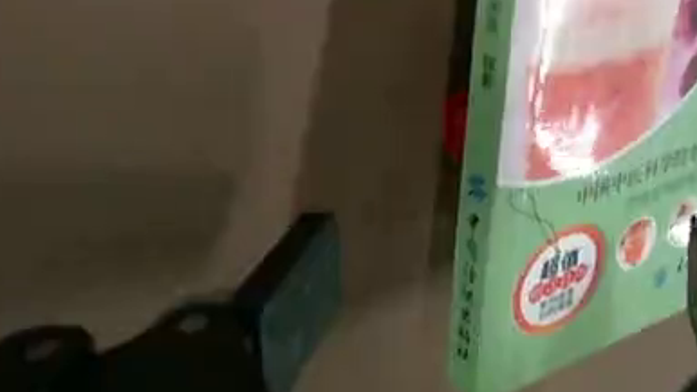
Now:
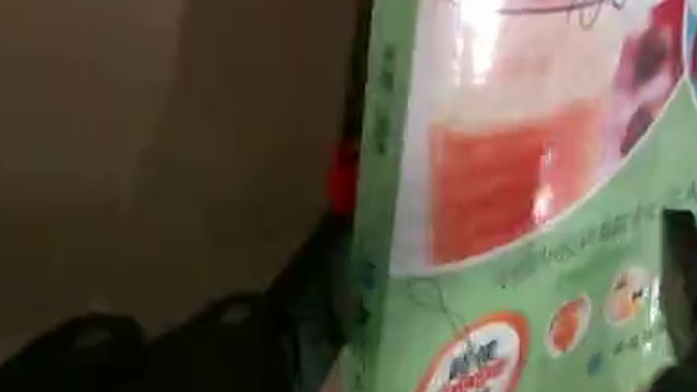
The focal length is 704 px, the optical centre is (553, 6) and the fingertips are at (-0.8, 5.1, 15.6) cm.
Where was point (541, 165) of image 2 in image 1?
[613, 102]
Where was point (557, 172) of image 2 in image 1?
[626, 108]
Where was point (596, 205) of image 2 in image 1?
[659, 139]
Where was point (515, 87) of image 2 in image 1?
[591, 35]
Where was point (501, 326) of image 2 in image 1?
[582, 236]
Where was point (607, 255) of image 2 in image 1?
[669, 184]
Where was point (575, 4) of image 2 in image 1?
out of view
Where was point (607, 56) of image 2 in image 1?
[667, 10]
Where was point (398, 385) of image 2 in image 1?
[502, 279]
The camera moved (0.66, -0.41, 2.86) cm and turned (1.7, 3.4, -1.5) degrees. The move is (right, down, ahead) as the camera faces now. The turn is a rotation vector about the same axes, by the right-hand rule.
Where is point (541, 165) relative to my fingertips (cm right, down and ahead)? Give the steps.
Same point in image 1: (613, 102)
Lens distortion: small
Corrected for the turn = (613, 102) rotated by (-1.7, -3.4, 1.5) degrees = (568, 124)
Shift in y = 124 - 165 = -41 px
Pixels from centre = 124 - 6 = 118 px
Depth = (focal length * move down - pixels from centre * move ahead) / shift = (704 * (-0.41) - 118 * 2.86) / (-41) = (-288.64 - 337.48) / (-41) = -626.12 / (-41) = 15.3 cm
Right of the camera = (x - centre x) * depth / focal length = (541 - 553) * 15.3 / 704 = -0.3 cm
Down from the camera = (y - centre y) * depth / focal length = (165 - 6) * 15.3 / 704 = 3.5 cm
From the fingertips = (right, down, depth) - fingertips = (-0.3, 3.5, 15.3) - (-0.8, 5.1, 15.6) = (0.5, -1.6, -0.3) cm
Is that point where the fingertips would close? maybe
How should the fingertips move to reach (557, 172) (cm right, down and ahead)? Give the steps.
Same point in image 1: (626, 108)
Lens distortion: small
Corrected for the turn = (626, 108) rotated by (-1.7, -3.4, 1.5) degrees = (581, 130)
Shift in y = 130 - 172 = -42 px
Pixels from centre = 130 - 6 = 124 px
Depth = (focal length * move down - pixels from centre * move ahead) / shift = (704 * (-0.41) - 124 * 2.86) / (-42) = (-288.64 - 354.64) / (-42) = -643.28 / (-42) = 15.3 cm
Right of the camera = (x - centre x) * depth / focal length = (557 - 553) * 15.3 / 704 = 0.1 cm
Down from the camera = (y - centre y) * depth / focal length = (172 - 6) * 15.3 / 704 = 3.6 cm
From the fingertips = (right, down, depth) - fingertips = (0.1, 3.6, 15.3) - (-0.8, 5.1, 15.6) = (0.9, -1.5, -0.3) cm
Is that point where the fingertips would close? maybe
